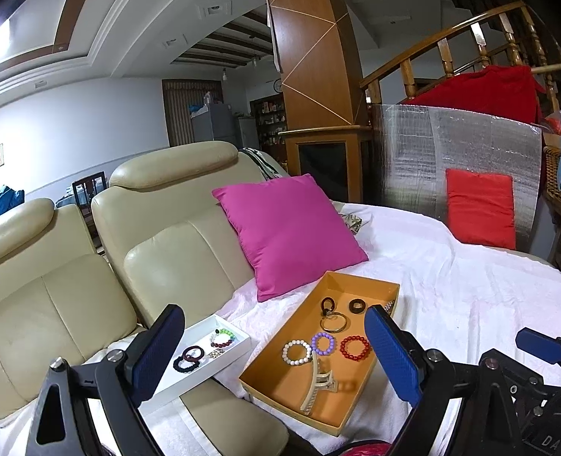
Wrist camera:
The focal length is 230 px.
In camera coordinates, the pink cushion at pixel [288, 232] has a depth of 64.9 centimetres.
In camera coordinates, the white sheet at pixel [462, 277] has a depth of 54.6 centimetres.
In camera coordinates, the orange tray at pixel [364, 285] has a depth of 55.0 centimetres.
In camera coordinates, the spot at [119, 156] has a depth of 312.4 centimetres.
